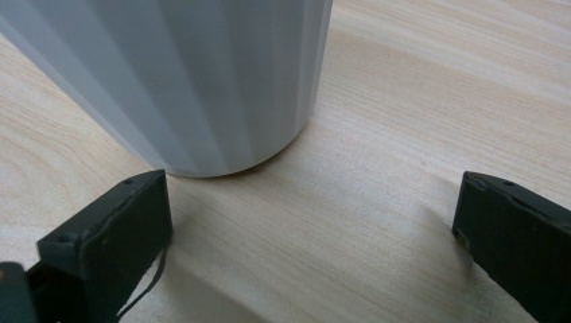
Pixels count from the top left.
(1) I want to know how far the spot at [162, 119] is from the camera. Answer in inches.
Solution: Close to 3 inches.
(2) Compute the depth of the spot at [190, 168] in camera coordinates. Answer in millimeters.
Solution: Around 97 millimeters.
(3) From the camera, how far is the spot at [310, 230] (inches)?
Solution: 4 inches from the camera.
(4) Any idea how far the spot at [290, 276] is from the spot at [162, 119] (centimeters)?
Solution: 6 centimeters
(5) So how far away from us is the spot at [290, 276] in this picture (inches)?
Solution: That's 4 inches.
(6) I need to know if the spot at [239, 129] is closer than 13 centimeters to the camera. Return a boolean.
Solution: true
